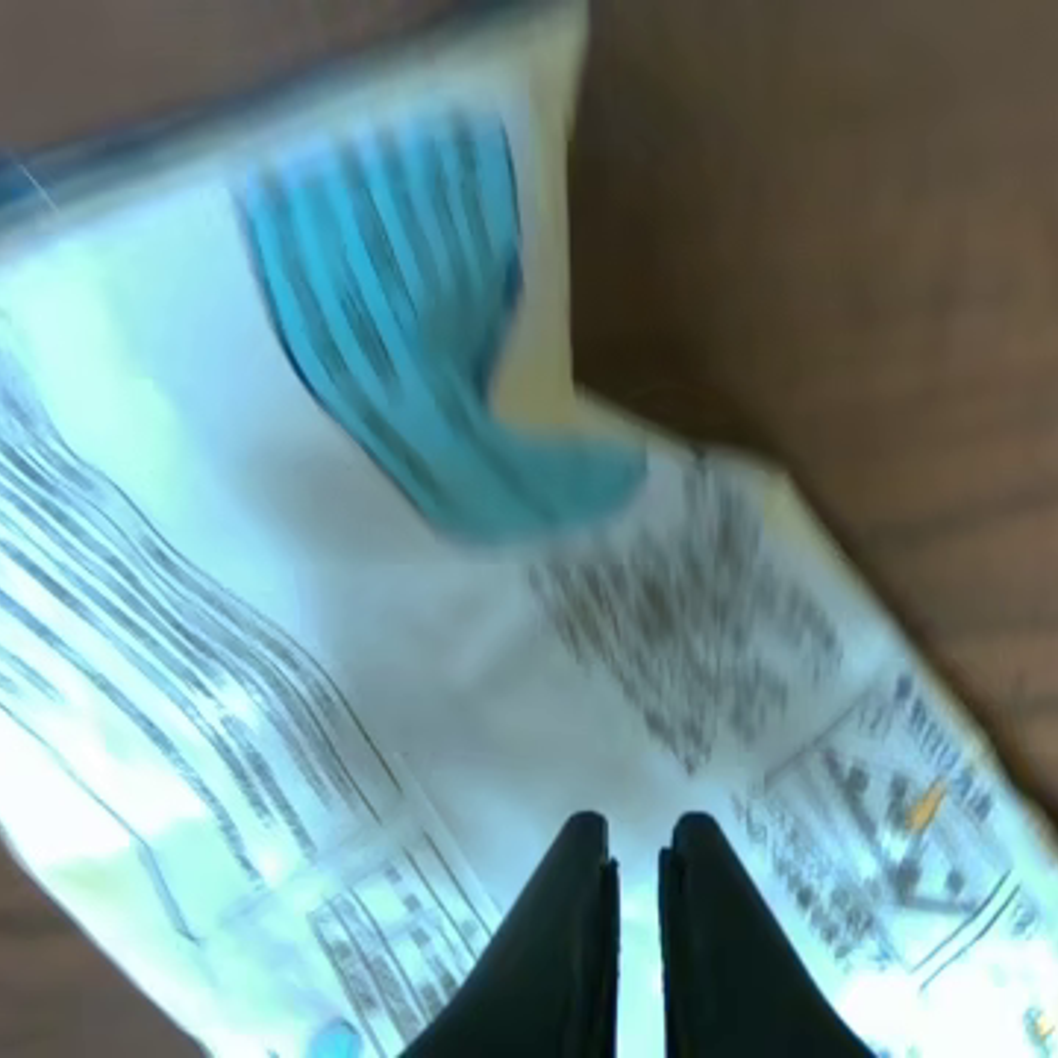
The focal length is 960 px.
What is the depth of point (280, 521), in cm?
15.5
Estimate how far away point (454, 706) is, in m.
0.15
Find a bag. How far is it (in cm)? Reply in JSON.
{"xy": [312, 603], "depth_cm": 15.4}
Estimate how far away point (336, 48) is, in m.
0.17
